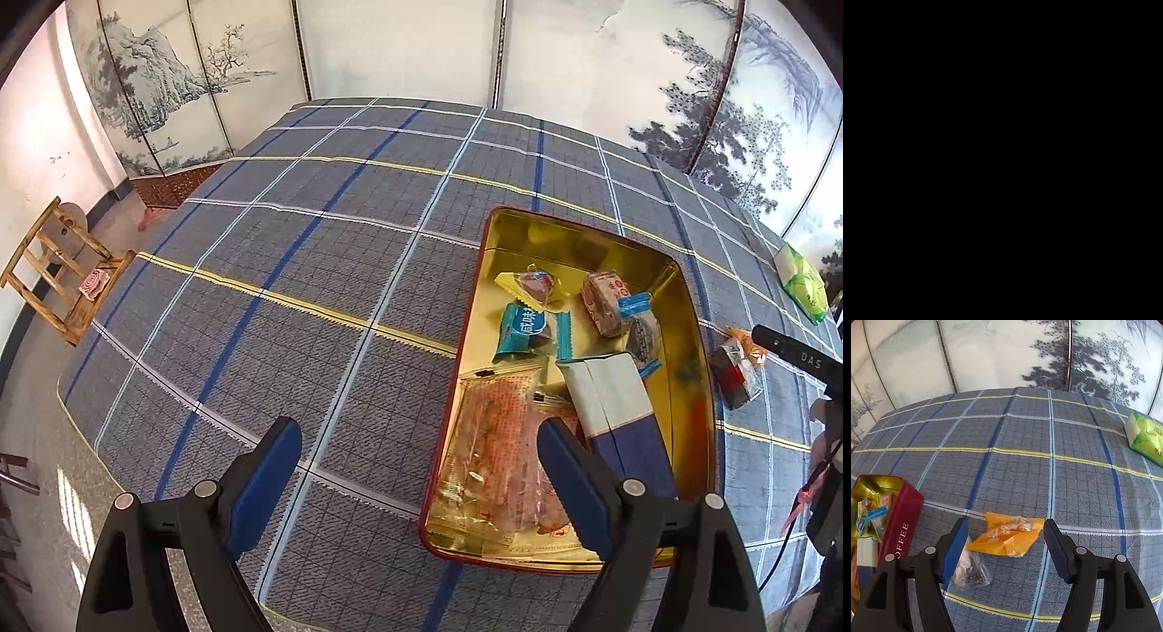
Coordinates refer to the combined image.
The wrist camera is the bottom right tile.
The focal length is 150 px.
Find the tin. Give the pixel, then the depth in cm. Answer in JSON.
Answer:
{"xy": [903, 512], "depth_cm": 14.9}

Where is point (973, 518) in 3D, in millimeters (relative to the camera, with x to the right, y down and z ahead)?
(-41, 52, 173)

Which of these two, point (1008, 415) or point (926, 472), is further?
point (1008, 415)

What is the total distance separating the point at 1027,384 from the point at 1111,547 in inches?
23.25

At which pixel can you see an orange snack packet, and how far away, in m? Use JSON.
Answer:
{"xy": [1009, 536], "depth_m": 0.124}

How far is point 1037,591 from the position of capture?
11.6 cm

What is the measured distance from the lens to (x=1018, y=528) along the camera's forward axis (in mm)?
133

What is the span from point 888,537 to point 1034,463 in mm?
220

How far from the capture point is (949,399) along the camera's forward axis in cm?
41.1

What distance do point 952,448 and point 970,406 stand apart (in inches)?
6.58

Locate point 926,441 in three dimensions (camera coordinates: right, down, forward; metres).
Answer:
(-0.175, -0.078, 0.283)

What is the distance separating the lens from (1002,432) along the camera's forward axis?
26.3 centimetres

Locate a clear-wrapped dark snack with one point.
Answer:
(970, 572)

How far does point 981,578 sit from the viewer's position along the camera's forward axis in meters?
0.11

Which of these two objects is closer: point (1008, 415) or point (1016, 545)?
point (1016, 545)

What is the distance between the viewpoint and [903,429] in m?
0.34

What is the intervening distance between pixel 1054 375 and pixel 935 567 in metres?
0.62

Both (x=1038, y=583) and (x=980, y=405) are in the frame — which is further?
(x=980, y=405)

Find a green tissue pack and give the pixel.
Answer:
(1150, 440)

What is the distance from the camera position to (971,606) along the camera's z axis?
109 millimetres

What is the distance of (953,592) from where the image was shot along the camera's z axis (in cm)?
11.9
